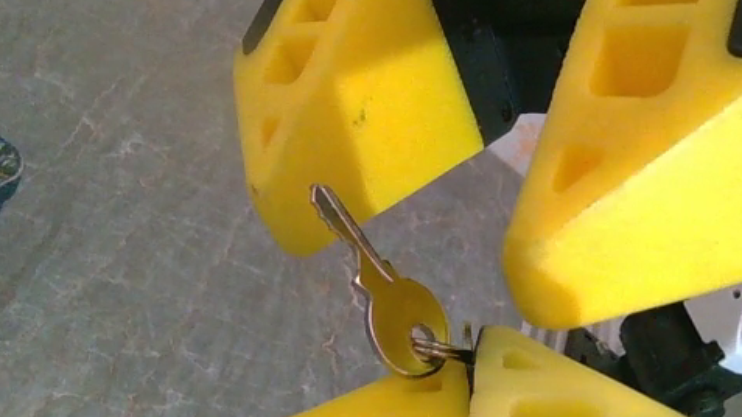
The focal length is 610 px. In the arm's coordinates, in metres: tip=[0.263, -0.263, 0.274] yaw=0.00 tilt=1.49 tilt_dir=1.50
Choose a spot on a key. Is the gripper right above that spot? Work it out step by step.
Key: at (405, 316)
Where the gripper would land: (470, 366)
Gap right in the picture ≈ -0.016 m
Gap up in the picture ≈ -0.002 m
Picture right, in the arm's axes = (cos(yaw), sin(yaw)) = (cos(0.00), sin(0.00)) = (1.000, 0.000)
Picture up, in the arm's axes = (-sin(yaw), cos(yaw)) = (0.000, 1.000)
Move = gap right · picture right + gap up · picture up = -0.016 · (1.000, 0.000) + (-0.002) · (0.000, 1.000) = (-0.016, -0.002) m
Target = tip + move = (0.263, -0.263) + (-0.016, -0.002) = (0.247, -0.265) m
Distance to move = √((-0.016)² + (-0.002)²) = 0.016 m
Lined up (within 0.02 m)? 0.016 < 0.02, so yes
